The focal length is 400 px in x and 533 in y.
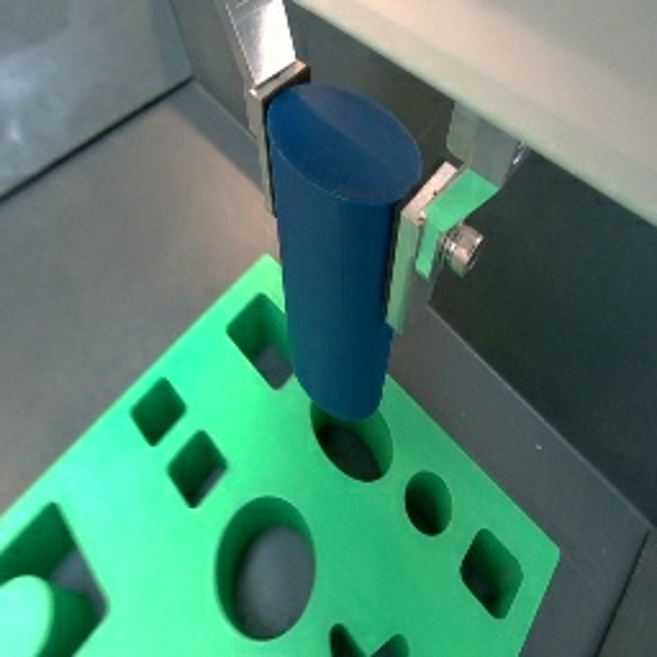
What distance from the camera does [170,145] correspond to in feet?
1.385

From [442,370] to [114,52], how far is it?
412 millimetres

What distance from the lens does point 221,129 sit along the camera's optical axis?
1.423 ft

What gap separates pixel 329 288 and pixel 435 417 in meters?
0.190

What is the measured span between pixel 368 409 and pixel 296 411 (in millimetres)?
72

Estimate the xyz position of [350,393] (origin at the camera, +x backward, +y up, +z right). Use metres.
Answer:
(-0.169, -0.021, 0.012)

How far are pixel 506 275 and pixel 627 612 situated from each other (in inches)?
6.58

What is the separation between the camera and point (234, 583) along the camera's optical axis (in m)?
0.245

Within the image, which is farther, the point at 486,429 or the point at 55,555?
the point at 486,429

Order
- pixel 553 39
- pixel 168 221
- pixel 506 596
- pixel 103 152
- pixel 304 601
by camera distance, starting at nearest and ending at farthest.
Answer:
pixel 553 39
pixel 506 596
pixel 304 601
pixel 168 221
pixel 103 152

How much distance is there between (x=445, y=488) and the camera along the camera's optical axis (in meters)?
0.226

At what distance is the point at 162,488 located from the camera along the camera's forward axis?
0.223m

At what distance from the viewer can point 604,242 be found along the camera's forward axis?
22.8 cm

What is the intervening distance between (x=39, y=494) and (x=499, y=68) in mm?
263

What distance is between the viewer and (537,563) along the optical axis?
20.7 cm

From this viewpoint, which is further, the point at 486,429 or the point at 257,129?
the point at 486,429

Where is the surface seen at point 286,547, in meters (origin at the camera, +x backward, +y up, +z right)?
(-0.254, -0.105, -0.022)

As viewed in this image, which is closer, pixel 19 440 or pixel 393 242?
pixel 393 242

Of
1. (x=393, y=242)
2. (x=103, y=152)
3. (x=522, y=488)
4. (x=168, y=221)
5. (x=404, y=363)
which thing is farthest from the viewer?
(x=103, y=152)

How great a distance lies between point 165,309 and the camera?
33.4 centimetres

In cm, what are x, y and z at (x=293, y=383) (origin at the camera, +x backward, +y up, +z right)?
(-25.0, -2.6, -1.7)

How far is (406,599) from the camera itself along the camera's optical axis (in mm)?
200

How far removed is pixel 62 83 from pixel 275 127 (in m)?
0.394
